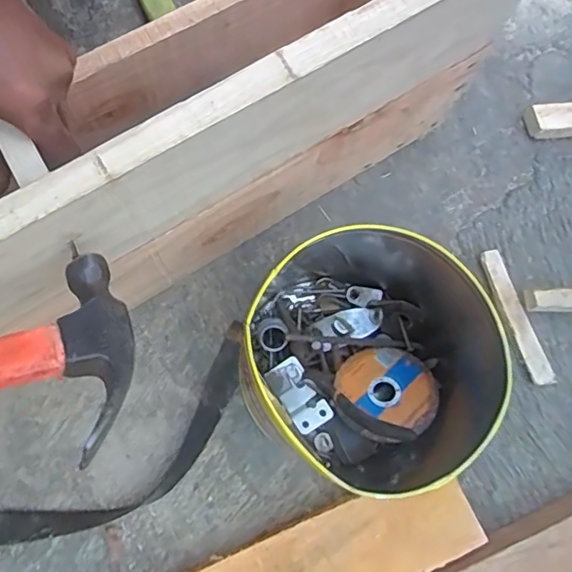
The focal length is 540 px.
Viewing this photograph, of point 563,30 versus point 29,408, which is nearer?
point 29,408

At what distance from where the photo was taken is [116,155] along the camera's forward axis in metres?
0.242

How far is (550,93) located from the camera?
540mm

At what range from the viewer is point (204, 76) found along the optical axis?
471mm

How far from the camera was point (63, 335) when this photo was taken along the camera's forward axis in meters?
0.245

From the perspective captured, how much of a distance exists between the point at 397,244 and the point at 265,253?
0.379ft

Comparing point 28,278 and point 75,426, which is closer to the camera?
point 28,278

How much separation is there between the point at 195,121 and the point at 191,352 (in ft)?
0.825

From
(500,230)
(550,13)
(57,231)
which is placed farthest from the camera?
(550,13)

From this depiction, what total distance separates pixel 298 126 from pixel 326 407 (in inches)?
8.43

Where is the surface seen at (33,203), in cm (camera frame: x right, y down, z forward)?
(-11.5, -3.8, 23.4)

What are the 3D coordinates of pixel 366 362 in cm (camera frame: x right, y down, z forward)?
(6.1, 5.7, 42.8)

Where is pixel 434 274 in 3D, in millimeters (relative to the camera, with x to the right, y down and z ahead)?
(116, -11, 434)

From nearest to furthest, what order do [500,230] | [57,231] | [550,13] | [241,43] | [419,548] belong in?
[57,231], [419,548], [241,43], [500,230], [550,13]

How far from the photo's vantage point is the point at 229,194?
360 mm

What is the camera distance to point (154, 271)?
0.406 metres

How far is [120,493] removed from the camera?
0.431m

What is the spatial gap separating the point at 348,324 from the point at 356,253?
0.209 ft

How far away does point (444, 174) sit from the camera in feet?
1.690

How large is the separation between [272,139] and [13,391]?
305 millimetres

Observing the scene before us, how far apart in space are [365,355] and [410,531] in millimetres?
126

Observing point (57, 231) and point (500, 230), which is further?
point (500, 230)

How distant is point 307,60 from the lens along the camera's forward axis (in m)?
0.260
